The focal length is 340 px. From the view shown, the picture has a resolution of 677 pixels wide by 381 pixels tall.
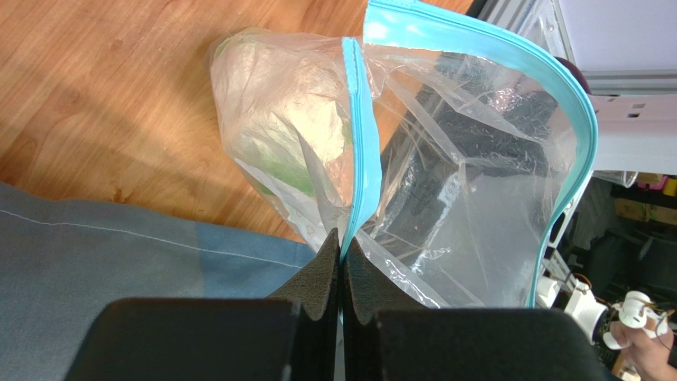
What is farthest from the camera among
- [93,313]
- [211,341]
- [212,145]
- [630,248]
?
[630,248]

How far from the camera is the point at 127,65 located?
0.796 feet

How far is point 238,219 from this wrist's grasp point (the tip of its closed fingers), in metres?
0.199

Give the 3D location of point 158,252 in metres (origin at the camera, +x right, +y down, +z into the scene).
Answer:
(-0.111, 0.035, 0.206)

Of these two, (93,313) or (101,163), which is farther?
(101,163)

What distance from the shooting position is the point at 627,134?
11.31 inches

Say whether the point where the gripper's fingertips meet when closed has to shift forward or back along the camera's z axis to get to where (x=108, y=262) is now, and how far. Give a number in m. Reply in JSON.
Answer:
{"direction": "forward", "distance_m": 0.030}

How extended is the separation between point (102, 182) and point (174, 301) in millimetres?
271

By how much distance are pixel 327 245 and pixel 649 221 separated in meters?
4.780

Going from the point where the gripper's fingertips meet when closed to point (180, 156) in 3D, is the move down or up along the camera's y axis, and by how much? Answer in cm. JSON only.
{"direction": "up", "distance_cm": 5.0}

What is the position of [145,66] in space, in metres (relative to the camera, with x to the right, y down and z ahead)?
(-0.145, -0.093, 0.249)

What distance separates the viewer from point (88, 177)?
0.804 feet

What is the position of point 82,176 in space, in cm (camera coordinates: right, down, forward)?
(-18.7, -1.2, 24.3)

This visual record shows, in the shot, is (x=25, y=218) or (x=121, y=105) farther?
(x=121, y=105)

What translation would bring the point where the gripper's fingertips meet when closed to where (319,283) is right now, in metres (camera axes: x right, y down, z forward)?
(-0.005, 0.004, -0.060)

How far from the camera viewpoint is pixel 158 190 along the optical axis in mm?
275

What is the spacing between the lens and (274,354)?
0.101ft

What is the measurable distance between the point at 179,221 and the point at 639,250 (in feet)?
11.730

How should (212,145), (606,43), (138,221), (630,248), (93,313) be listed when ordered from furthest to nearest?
(630,248) → (606,43) → (212,145) → (138,221) → (93,313)

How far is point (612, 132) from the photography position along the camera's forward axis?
29.6 cm

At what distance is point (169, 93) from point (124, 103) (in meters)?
0.032

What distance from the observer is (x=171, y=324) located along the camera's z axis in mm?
32

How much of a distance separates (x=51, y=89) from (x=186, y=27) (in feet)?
0.326

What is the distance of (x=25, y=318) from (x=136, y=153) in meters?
0.145

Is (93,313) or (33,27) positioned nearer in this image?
(93,313)

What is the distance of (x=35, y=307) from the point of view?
0.147m

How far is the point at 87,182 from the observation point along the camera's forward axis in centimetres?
24.5
